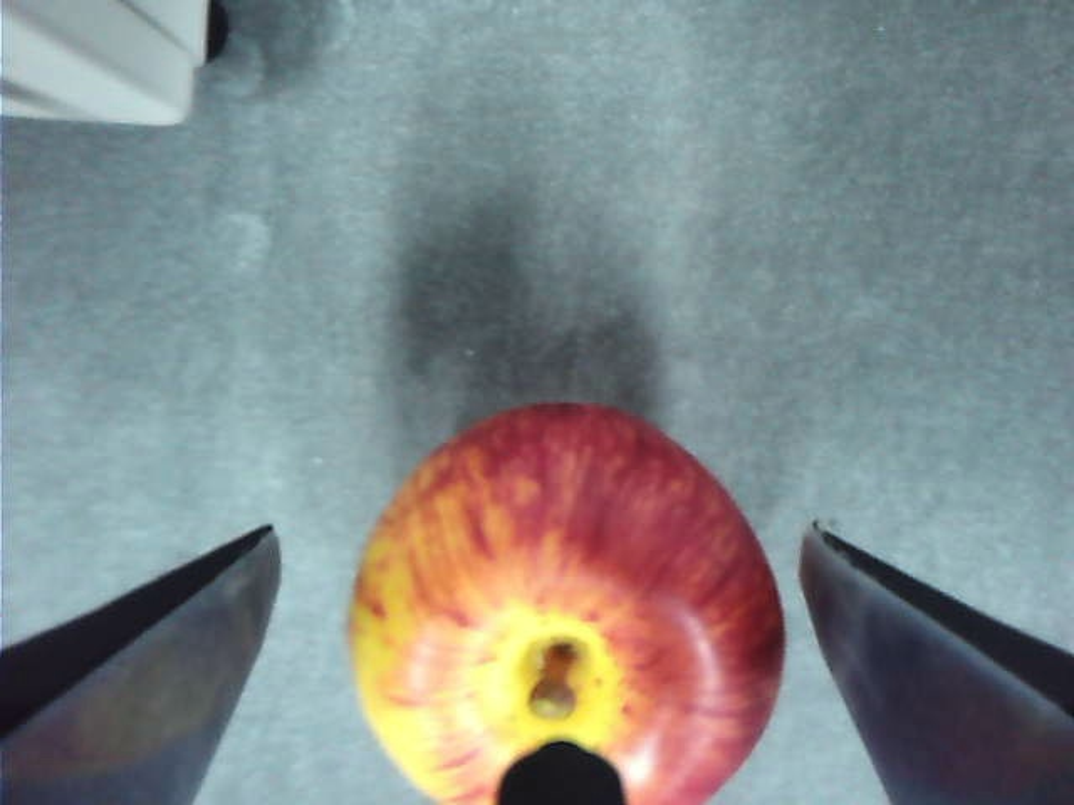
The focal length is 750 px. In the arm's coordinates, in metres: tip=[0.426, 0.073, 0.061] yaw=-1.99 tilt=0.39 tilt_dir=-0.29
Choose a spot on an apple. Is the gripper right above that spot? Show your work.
Apple: pixel (569, 604)
Where the gripper would land: (549, 545)
Gap right in the image ≈ 0.004 m
Gap up in the image ≈ -0.005 m
Image right, in the arm's axes = (cos(yaw), sin(yaw)) = (cos(-1.99), sin(-1.99)) = (-0.407, -0.913)
Image up, in the arm's axes = (-sin(yaw), cos(yaw)) = (0.913, -0.407)
Move = gap right × image right + gap up × image up = 0.004 × (-0.407, -0.913) + (-0.005) × (0.913, -0.407) = (-0.006, -0.002) m
New position = tip + move = (0.426, 0.073) + (-0.006, -0.002) = (0.420, 0.071) m
Distance to move = √((-0.006)² + (-0.002)²) = 0.006 m
Lined up (within 0.02 m)? 0.006 < 0.02, so yes
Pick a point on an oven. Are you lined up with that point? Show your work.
Oven: pixel (101, 59)
Where the gripper would land: (549, 545)
Gap right in the image ≈ -0.071 m
Gap up in the image ≈ 0.079 m
Image right, in the arm's axes = (cos(yaw), sin(yaw)) = (cos(-1.99), sin(-1.99)) = (-0.407, -0.913)
Image up, in the arm's axes = (-sin(yaw), cos(yaw)) = (0.913, -0.407)
Move = gap right × image right + gap up × image up = -0.071 × (-0.407, -0.913) + 0.079 × (0.913, -0.407) = (0.101, 0.033) m
New position = tip + move = (0.426, 0.073) + (0.101, 0.033) = (0.527, 0.106) m
Distance to move = √(0.101² + 0.033²) = 0.106 m
Lined up (within 0.02 m)? 0.106 ≥ 0.02, so no
